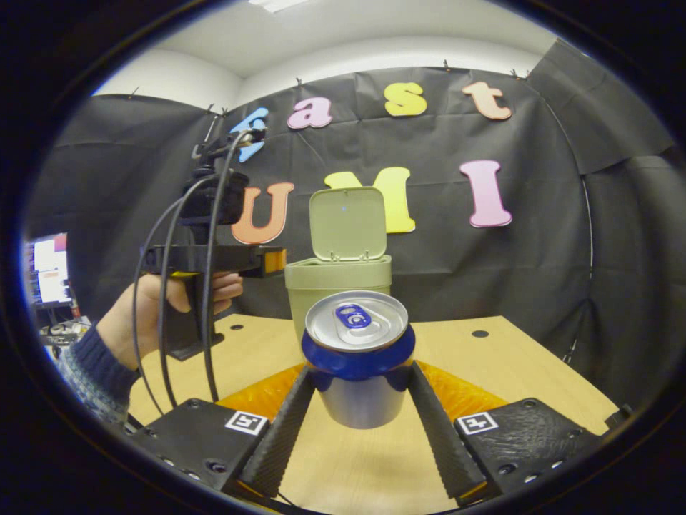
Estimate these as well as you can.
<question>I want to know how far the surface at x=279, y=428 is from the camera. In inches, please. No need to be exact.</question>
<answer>3in</answer>
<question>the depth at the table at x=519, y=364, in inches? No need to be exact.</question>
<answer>14in</answer>
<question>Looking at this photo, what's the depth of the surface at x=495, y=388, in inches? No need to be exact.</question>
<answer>12in</answer>
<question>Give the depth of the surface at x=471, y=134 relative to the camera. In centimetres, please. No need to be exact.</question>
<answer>69cm</answer>
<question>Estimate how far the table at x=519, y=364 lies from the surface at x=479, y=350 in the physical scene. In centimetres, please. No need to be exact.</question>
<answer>13cm</answer>
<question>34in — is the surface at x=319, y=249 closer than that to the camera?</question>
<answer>Yes</answer>
